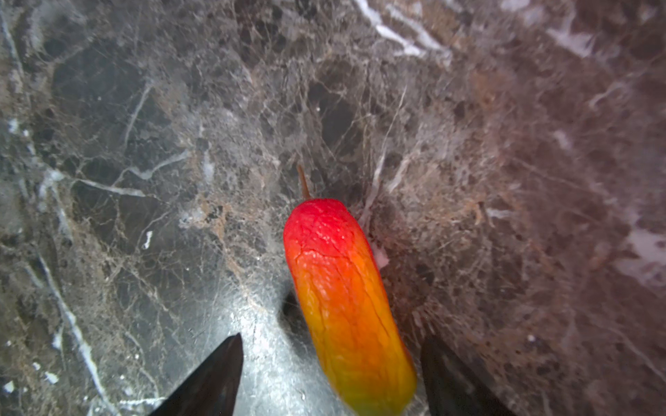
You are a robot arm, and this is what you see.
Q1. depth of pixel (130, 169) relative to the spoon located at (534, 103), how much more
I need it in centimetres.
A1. I can't see the spoon here.

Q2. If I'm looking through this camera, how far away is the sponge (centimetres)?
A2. There isn't a sponge in this view.

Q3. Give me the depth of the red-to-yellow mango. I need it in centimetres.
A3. Roughly 8.2cm.

